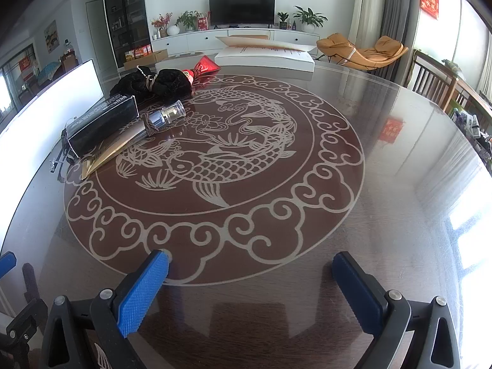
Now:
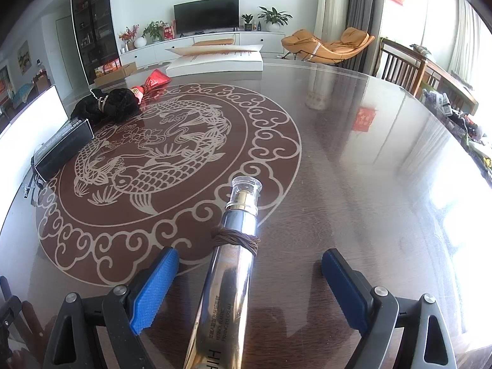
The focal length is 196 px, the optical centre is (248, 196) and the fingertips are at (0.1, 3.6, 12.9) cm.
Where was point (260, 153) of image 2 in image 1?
[329, 157]
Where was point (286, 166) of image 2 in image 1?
[352, 172]
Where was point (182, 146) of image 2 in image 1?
[249, 138]
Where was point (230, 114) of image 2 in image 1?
[292, 112]
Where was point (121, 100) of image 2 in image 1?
[173, 80]
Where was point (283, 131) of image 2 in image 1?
[346, 137]
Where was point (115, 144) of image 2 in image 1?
[166, 126]
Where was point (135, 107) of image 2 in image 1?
[188, 90]
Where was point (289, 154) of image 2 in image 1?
[355, 161]
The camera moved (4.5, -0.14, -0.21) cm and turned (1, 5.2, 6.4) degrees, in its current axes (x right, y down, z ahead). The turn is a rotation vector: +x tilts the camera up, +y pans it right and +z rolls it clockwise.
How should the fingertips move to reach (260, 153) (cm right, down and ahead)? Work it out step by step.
In image 1: (329, 157)
Lens distortion: too large to triangulate
Depth ~ 17.9 cm
Right of the camera = (x - centre x) * depth / focal length = (260 - 248) * 17.9 / 196 = 1.1 cm
Down from the camera = (y - centre y) * depth / focal length = (153 - 196) * 17.9 / 196 = -3.9 cm
Offset = (right, down, depth) - fingertips = (1.1, -3.9, 17.9) - (0.1, 3.6, 12.9) = (1.0, -7.5, 5.0) cm
Would closing now pinch that exact spot? no
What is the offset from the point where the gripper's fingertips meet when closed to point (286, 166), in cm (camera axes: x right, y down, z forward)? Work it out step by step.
In image 1: (352, 172)
Lens distortion: too large to triangulate
Depth ~ 17.0 cm
Right of the camera = (x - centre x) * depth / focal length = (286 - 248) * 17.0 / 196 = 3.3 cm
Down from the camera = (y - centre y) * depth / focal length = (166 - 196) * 17.0 / 196 = -2.6 cm
Offset = (right, down, depth) - fingertips = (3.3, -2.6, 17.0) - (0.1, 3.6, 12.9) = (3.2, -6.2, 4.1) cm
Would closing now pinch that exact spot? no
